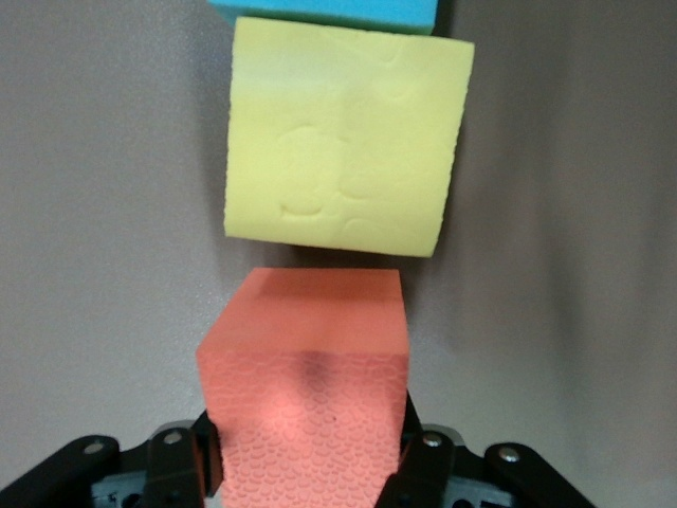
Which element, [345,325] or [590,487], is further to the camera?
[590,487]

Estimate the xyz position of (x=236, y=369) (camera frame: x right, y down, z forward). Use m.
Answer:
(-0.029, 0.031, 0.112)

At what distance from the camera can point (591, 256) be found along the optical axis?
189 millimetres

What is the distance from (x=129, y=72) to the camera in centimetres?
15.7

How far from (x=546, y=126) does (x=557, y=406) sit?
14.0cm

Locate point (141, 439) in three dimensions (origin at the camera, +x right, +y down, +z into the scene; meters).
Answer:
(-0.099, 0.090, 0.201)

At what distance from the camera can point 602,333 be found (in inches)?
7.86

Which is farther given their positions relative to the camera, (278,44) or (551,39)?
(551,39)

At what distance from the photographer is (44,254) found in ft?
0.568

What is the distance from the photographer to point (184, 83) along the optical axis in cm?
15.9

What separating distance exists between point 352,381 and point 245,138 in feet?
0.237

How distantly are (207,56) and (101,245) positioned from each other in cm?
9.0

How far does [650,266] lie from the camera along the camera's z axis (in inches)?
7.54

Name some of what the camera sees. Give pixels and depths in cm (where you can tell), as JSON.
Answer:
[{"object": "orange block", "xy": [308, 382], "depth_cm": 11.3}, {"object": "blue block", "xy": [329, 12]}, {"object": "yellow block", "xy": [344, 139], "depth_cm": 11.1}]

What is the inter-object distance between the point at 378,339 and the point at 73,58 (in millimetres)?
154

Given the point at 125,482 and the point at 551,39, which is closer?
the point at 125,482

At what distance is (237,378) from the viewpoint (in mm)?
113

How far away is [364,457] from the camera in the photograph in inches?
4.70
